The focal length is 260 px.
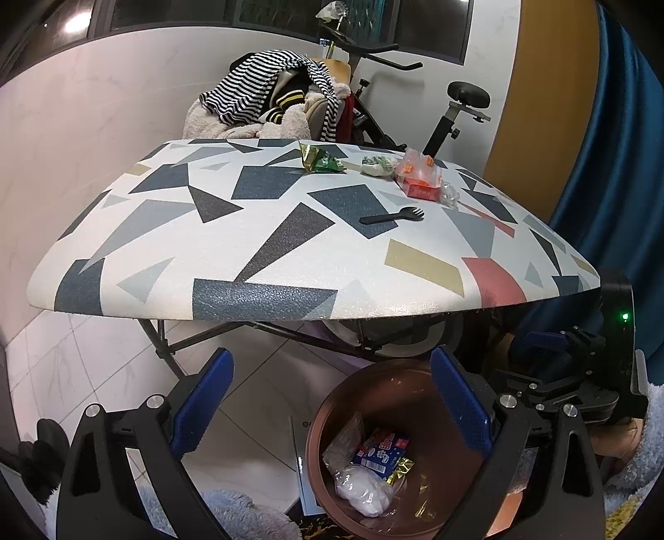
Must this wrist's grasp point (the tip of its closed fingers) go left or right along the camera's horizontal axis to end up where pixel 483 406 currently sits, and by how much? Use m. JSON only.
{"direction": "right", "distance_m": 0.051}

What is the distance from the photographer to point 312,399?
0.61 metres

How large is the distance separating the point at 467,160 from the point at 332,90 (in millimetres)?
844

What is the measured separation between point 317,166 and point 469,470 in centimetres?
56.2

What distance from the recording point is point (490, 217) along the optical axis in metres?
0.39

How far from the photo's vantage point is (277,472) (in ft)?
1.47

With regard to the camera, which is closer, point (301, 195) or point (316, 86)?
point (301, 195)

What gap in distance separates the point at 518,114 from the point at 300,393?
1067 mm

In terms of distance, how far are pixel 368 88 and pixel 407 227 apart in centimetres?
145.3

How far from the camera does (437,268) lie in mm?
250

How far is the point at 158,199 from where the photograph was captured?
291 millimetres

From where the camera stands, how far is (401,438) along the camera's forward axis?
0.42m

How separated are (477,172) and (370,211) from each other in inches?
48.38

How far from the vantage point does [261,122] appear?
31.59 inches

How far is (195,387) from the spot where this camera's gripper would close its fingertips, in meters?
0.07

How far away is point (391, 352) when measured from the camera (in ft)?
1.66

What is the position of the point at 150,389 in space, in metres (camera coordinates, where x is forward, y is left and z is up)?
(0.524, 0.497, -0.312)

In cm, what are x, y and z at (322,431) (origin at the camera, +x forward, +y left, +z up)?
(25.6, 0.9, -17.9)

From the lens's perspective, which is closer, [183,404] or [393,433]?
[183,404]

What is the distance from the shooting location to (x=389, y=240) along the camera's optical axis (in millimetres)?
276

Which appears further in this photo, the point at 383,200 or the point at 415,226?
the point at 383,200

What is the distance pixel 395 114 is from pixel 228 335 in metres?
1.43

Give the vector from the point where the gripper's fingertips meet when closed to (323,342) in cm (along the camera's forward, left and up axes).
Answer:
(27.1, 1.0, -7.1)

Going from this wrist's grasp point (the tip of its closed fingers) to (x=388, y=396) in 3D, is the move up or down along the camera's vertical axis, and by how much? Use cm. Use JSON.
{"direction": "down", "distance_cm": 16.3}

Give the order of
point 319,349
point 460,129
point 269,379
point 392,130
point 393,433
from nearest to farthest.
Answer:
point 393,433, point 269,379, point 319,349, point 460,129, point 392,130

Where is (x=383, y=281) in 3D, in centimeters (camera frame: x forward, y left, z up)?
(22.4, -4.7, -0.5)

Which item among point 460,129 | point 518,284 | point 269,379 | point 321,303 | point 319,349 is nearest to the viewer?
point 321,303
